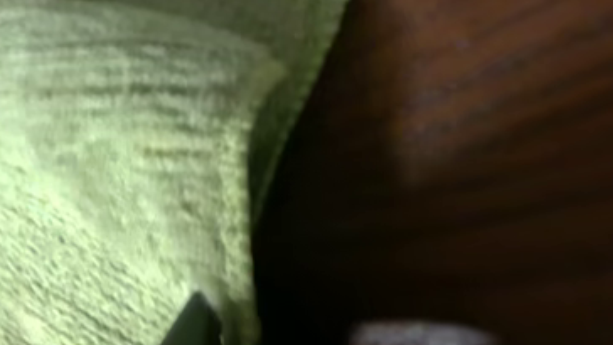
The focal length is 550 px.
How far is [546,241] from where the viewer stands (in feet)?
0.241

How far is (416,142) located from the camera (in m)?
0.083

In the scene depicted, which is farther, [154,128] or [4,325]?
[4,325]

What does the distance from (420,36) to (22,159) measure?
0.114m

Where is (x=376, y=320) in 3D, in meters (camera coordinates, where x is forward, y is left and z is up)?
(0.089, -0.010, -0.023)

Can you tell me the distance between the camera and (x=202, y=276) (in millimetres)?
95

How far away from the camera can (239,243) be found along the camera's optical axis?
92mm

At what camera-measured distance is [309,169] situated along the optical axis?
94mm

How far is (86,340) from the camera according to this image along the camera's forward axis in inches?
5.08

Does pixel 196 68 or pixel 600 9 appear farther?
pixel 196 68

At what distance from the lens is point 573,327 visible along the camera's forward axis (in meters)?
0.072

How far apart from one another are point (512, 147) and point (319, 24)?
0.122 feet

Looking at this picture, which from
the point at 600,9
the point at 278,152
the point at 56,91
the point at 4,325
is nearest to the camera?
the point at 600,9

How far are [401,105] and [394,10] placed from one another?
0.57 inches

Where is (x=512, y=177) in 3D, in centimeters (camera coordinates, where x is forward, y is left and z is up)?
(7.5, -2.6, 0.0)

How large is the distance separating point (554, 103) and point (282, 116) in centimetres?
4.3

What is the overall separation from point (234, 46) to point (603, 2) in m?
0.058

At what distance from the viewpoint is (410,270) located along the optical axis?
0.278 ft

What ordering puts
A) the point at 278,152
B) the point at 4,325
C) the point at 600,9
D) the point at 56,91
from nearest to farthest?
the point at 600,9, the point at 278,152, the point at 56,91, the point at 4,325

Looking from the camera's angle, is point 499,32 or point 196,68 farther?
point 196,68

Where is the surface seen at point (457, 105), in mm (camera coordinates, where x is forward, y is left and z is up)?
(79, -21, 10)

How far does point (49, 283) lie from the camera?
0.454 feet
